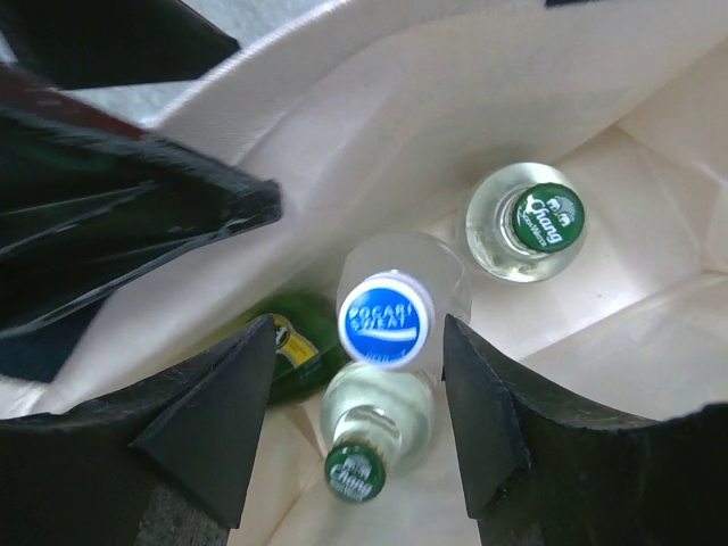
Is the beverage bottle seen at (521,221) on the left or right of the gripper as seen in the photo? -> It's right for the beverage bottle seen at (521,221).
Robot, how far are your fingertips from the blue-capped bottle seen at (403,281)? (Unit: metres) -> Close to 0.02 meters.
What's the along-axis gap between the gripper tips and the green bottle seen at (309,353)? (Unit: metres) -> I'd say 0.04 meters.
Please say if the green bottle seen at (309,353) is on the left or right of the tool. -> Left, no doubt.
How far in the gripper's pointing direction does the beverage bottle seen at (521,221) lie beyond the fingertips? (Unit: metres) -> Something like 0.04 meters.
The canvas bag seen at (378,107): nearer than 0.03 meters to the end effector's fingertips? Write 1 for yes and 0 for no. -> 0
